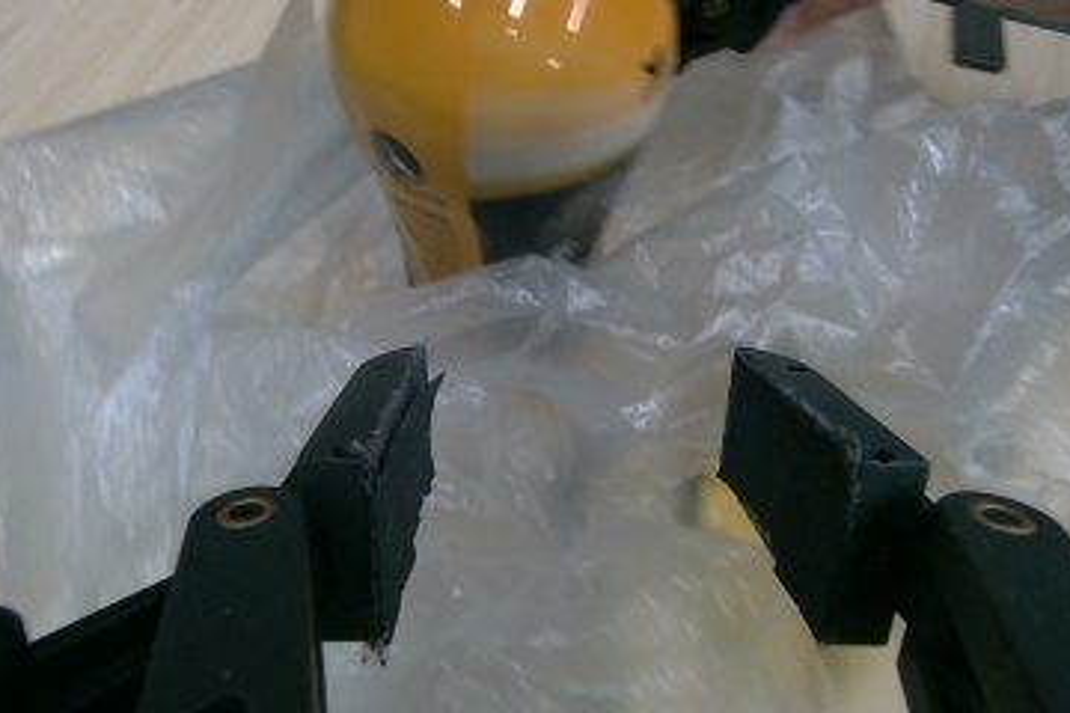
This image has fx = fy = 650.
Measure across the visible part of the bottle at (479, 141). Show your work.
True span ≈ 4.7 cm
Endpoints: (361, 141), (640, 141)
Span in pixels = 640 − 361 = 279 px
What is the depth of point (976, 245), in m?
0.227
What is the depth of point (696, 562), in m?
0.188
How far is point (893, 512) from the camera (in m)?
0.072
